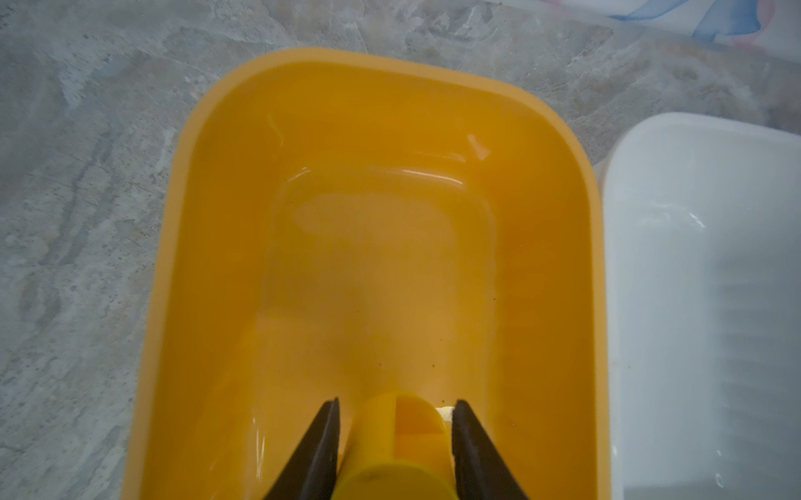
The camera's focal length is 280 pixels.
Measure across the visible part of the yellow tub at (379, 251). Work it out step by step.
Actual size: about 16.3 cm
Edge pixels: (155, 274), (602, 273)
Size in the image = sqrt((602 - 155)^2 + (274 - 273)^2) = 447 px
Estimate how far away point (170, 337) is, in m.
0.09
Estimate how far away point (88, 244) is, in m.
0.15
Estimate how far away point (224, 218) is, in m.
0.12
